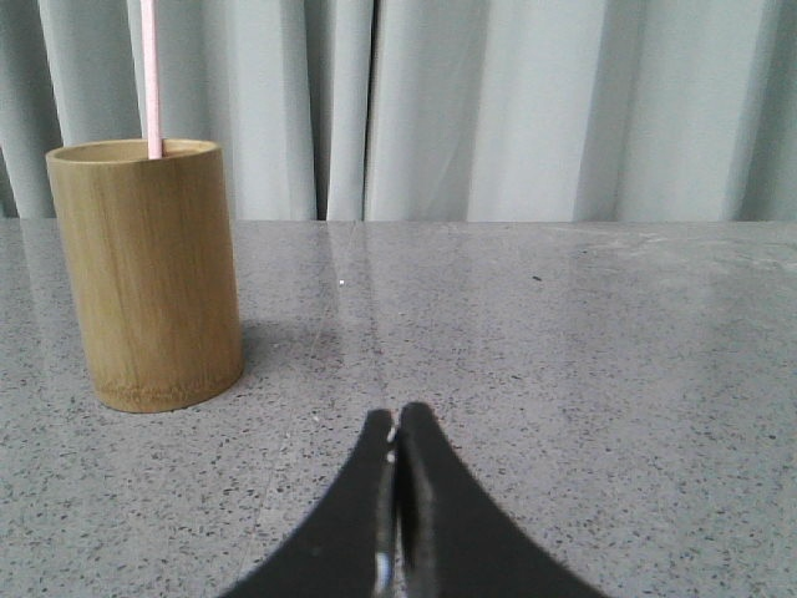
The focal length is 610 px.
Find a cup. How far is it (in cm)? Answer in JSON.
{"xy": [142, 223], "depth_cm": 28.1}
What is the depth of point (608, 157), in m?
0.687
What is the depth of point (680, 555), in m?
0.227
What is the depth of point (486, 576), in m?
0.063
